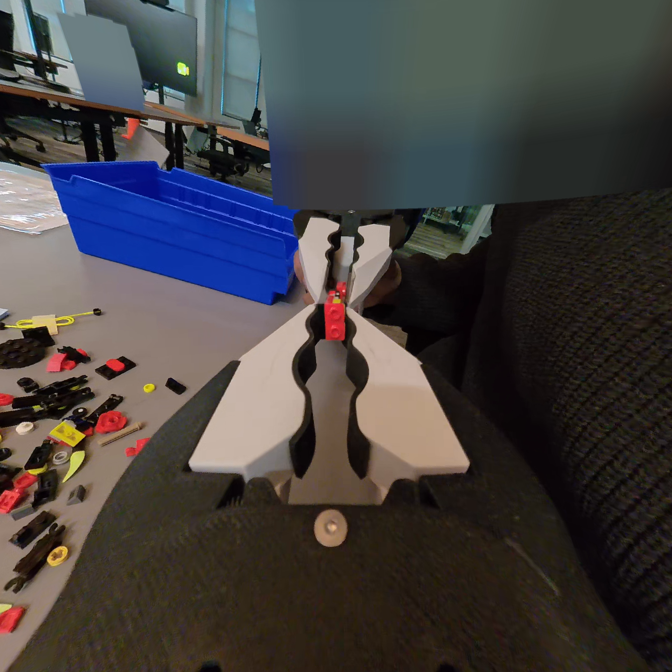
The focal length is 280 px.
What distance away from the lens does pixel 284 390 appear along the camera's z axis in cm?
8.4

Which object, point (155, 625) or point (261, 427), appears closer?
point (155, 625)

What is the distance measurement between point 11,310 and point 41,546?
244 millimetres

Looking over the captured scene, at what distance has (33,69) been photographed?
108.30 inches

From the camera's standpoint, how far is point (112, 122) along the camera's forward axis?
2200mm

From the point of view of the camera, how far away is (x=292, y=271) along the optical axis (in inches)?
16.27

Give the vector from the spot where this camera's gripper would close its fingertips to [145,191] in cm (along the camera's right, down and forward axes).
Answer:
(-32.3, -23.0, 32.4)

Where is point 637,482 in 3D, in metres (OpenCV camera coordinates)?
(0.109, 0.053, 0.102)

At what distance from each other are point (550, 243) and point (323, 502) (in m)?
0.230

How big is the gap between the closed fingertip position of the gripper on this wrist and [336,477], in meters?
0.146

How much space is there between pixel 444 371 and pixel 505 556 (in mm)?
260

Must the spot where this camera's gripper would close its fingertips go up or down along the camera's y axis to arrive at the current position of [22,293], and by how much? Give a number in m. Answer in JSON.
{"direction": "up", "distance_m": 0.030}

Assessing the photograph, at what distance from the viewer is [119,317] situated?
0.303 m

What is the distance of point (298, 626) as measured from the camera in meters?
0.040

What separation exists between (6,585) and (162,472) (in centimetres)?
15.9

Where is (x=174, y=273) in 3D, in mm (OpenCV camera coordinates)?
(-222, -87, 388)

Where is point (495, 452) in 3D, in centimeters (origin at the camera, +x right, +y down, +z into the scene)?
(3.8, 2.8, 6.7)

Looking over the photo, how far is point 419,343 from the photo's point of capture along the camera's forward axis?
40.1 centimetres

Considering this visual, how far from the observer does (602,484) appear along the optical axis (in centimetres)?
11.2

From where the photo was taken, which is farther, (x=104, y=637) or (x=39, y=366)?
(x=39, y=366)

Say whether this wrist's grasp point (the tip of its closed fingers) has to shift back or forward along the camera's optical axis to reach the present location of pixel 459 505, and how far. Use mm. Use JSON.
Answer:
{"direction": "back", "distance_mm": 96}

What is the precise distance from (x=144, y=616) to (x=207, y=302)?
0.371 m

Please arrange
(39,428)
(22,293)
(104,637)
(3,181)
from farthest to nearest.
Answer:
(3,181) > (22,293) > (39,428) > (104,637)

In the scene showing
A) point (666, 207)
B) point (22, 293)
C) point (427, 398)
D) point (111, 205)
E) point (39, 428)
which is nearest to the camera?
point (427, 398)

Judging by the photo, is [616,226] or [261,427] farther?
[616,226]

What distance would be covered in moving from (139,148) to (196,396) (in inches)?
137.10

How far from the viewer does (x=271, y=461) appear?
0.066 m
